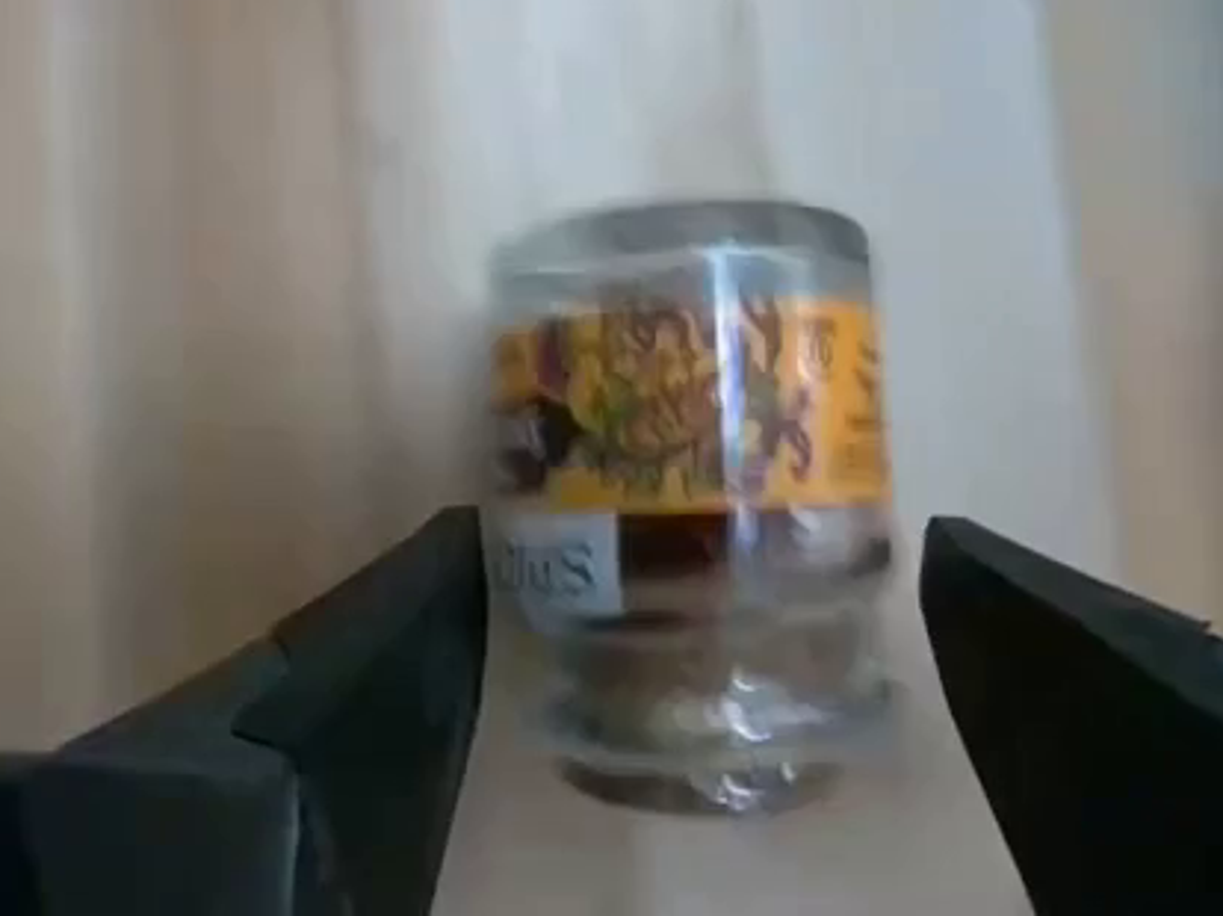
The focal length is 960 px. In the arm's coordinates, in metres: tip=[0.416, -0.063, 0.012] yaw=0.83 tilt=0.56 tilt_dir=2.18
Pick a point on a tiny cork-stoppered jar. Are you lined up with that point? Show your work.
Tiny cork-stoppered jar: pixel (689, 491)
Where the gripper would land: (709, 552)
Gap right in the image: about -0.007 m
Gap up in the image: about 0.006 m
Image right, in the arm's axes = (cos(yaw), sin(yaw)) = (cos(0.83), sin(0.83)) = (0.675, 0.738)
Image up, in the arm's axes = (-sin(yaw), cos(yaw)) = (-0.738, 0.675)
Move = gap right * image right + gap up * image up = -0.007 * (0.675, 0.738) + 0.006 * (-0.738, 0.675) = (-0.009, -0.001) m
New position = tip + move = (0.416, -0.063) + (-0.009, -0.001) = (0.407, -0.064) m
Distance to move = sqrt((-0.009)^2 + (-0.001)^2) = 0.009 m
Lined up (within 0.02 m)? 0.009 < 0.02, so yes
